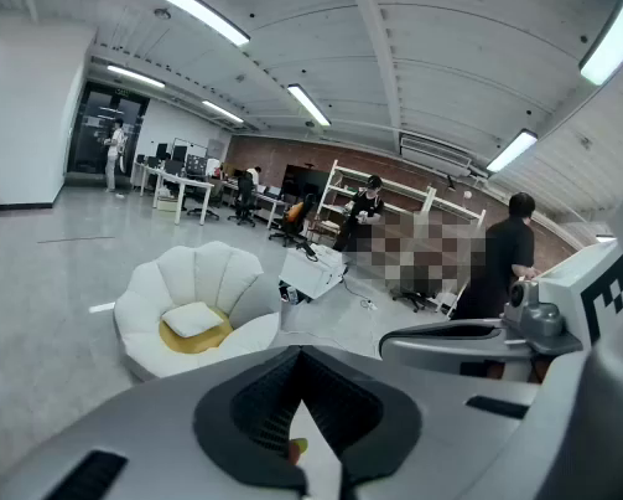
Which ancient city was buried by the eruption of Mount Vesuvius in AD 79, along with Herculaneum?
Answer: Pompeii was buried by that eruption.
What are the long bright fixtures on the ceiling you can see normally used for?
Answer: Lighting the room
Find the distance between the point at (354,86) and the camera.
Answer: 2.33 m, roughly.
distance the pillow seen at (190,318) and the point at (354,86)
Answer: About 3.48 m, straight-line.
From where the camera stands, is the point at (185,134) or the pillow seen at (190,318) closer?
Answer: It's the pillow seen at (190,318).
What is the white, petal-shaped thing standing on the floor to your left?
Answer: It is a padded armchair shaped like a flower or shell.
From the camera's point of view, is the point at (203,209) or the point at (375,143) farther away?
Answer: It's the point at (375,143).
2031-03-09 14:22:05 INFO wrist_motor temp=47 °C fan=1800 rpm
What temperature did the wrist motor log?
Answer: 47 °C
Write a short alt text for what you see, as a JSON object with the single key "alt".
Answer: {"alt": "Wide-angle view of an open workspace with desks, shelves and several people, seen from behind a gripper"}
